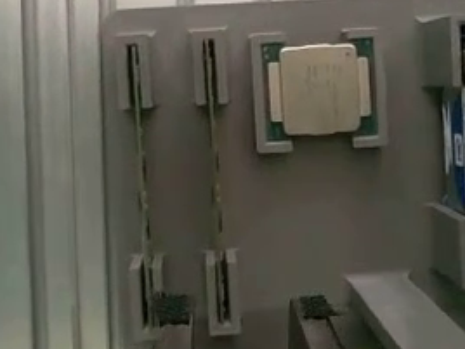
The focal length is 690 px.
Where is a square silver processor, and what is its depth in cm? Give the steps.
Position in the image: (321, 80)
Edge pixels: (315, 45), (319, 133)
Span in the image = √((319 − 315)² + (133 − 45)²) = 88 px
True span ≈ 4.3 cm
Distance = focal length × true span / span in the image = 690 × 4.3 / 88 = 33.7 cm
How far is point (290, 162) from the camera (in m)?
0.346
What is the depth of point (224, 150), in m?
0.345
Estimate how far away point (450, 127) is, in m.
0.332
